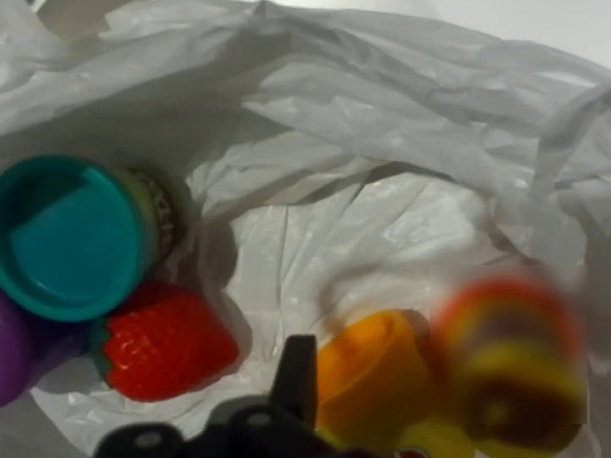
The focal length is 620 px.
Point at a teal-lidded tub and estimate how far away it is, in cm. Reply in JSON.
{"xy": [62, 243], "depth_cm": 19.1}
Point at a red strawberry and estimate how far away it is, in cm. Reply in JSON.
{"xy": [175, 348], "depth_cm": 21.3}
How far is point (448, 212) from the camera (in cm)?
22.5
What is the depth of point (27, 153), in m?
0.193
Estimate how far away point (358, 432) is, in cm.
20.1
